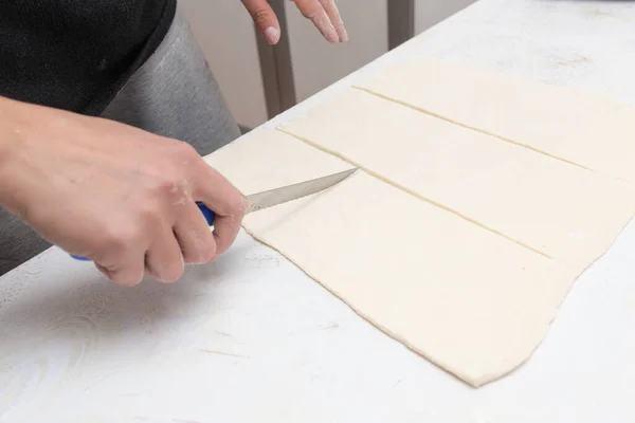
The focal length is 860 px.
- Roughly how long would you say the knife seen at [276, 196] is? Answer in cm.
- Around 21.2 centimeters
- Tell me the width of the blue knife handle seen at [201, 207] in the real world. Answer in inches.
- Around 0.6 inches
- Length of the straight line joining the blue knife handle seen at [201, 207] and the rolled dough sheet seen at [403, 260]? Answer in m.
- Around 0.138 meters
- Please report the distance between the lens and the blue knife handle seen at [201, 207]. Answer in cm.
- Around 53.7 centimeters
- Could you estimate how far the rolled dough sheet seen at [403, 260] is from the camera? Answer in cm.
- Around 57.2 centimeters
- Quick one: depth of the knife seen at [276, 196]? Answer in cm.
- Around 61.1 centimeters
